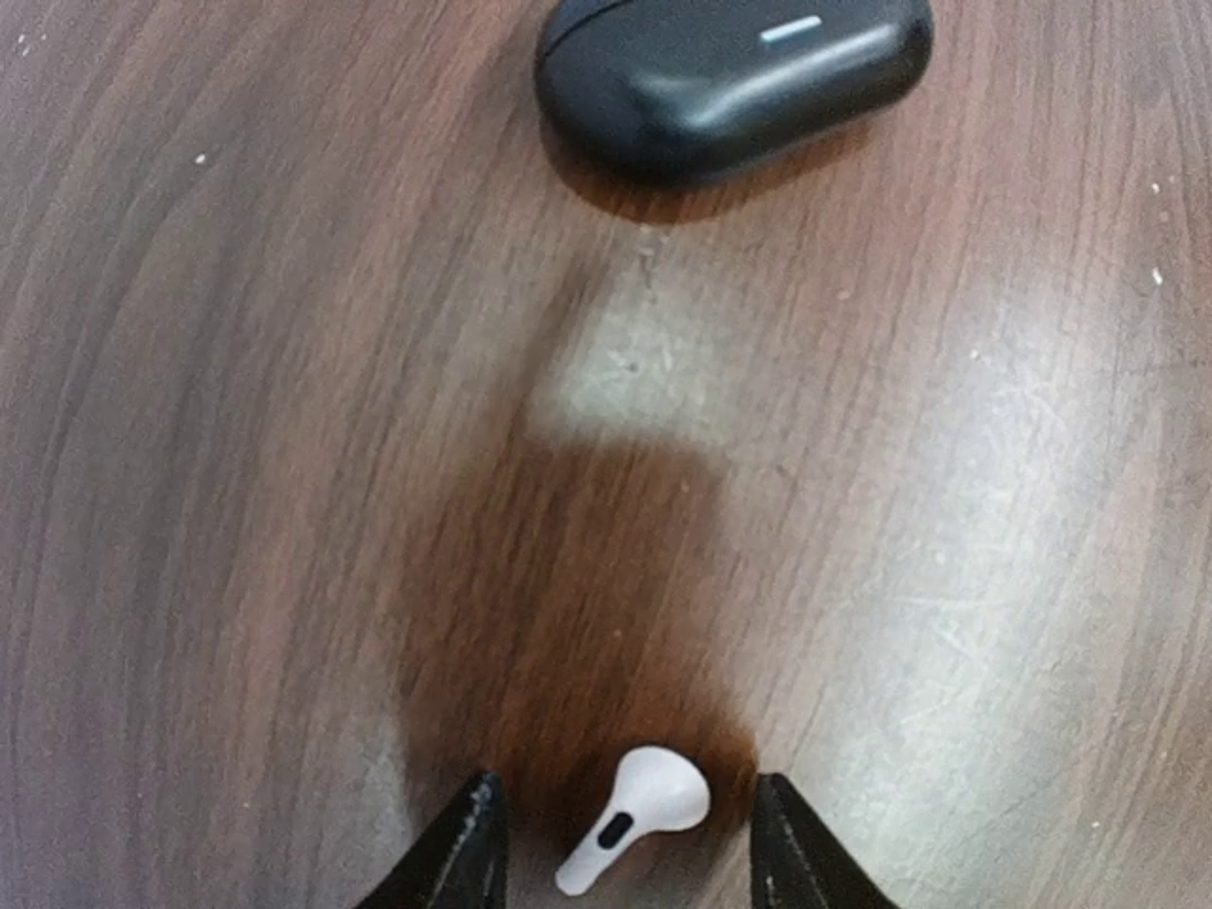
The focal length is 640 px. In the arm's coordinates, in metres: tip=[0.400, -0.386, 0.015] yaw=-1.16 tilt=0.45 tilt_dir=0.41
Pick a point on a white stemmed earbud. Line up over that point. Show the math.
White stemmed earbud: at (663, 794)
Where the gripper would land: (629, 804)
Offset right in the picture ≈ 0.005 m
Offset up in the picture ≈ 0.004 m
Picture right, in the arm's axes = (cos(yaw), sin(yaw)) = (cos(-1.16), sin(-1.16)) = (0.399, -0.917)
Picture up, in the arm's axes = (-sin(yaw), cos(yaw)) = (0.917, 0.399)
Move = offset right × picture right + offset up × picture up = 0.005 × (0.399, -0.917) + 0.004 × (0.917, 0.399) = (0.006, -0.003) m
Goal = tip + move = (0.400, -0.386) + (0.006, -0.003) = (0.406, -0.389) m
Distance to move = √(0.006² + (-0.003)²) = 0.007 m
Lined up before moving (within 0.02 m)? 0.007 < 0.02, so yes
